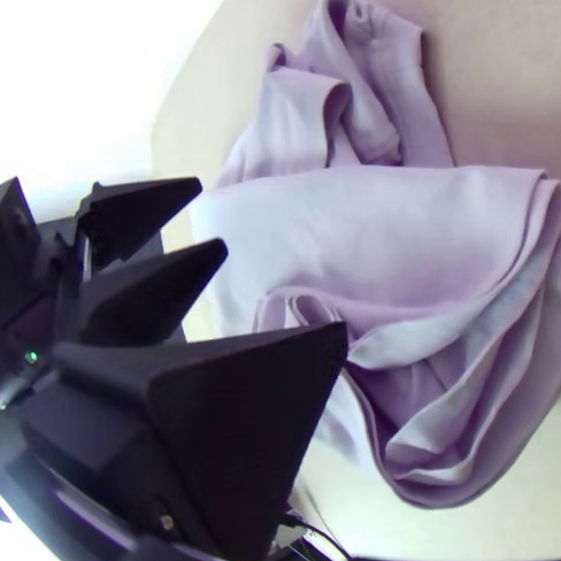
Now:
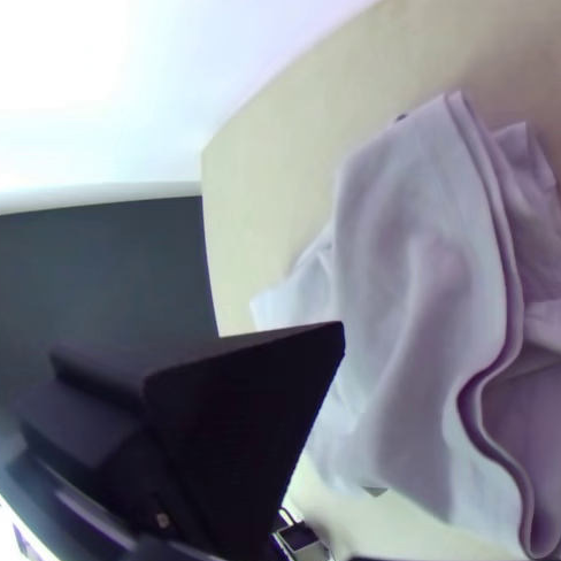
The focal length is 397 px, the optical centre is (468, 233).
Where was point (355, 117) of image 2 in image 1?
[272, 7]
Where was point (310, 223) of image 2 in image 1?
[238, 121]
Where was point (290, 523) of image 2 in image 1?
hidden
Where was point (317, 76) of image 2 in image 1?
out of view
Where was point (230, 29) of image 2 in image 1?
out of view
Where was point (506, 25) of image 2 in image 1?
out of view
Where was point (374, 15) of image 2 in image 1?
out of view
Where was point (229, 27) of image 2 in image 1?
out of view
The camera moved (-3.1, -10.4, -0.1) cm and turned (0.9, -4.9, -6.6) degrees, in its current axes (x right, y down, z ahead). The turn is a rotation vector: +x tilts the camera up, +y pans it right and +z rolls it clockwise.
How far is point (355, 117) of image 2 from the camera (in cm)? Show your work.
In image 1: (272, 7)
Lens distortion: too large to triangulate
Estimated depth ≈ 25.1 cm
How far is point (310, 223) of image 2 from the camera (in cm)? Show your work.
In image 1: (238, 121)
Lens distortion: too large to triangulate
Estimated depth ≈ 30.5 cm
